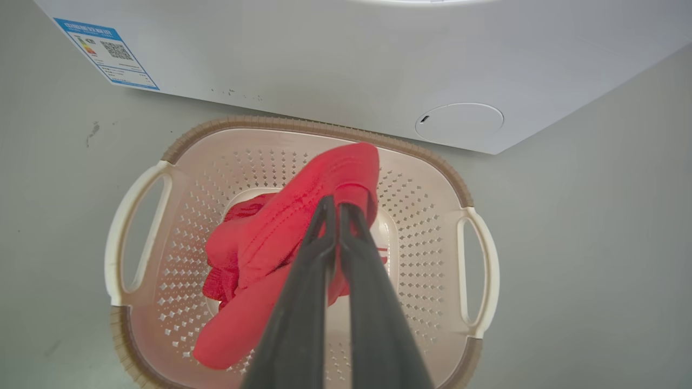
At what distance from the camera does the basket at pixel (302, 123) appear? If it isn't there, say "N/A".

0.268 m

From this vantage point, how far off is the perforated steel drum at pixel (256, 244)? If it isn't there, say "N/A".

N/A

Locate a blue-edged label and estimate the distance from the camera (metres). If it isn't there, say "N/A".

(105, 53), 0.323 m

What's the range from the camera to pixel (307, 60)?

0.295 m

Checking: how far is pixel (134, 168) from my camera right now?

0.376 m

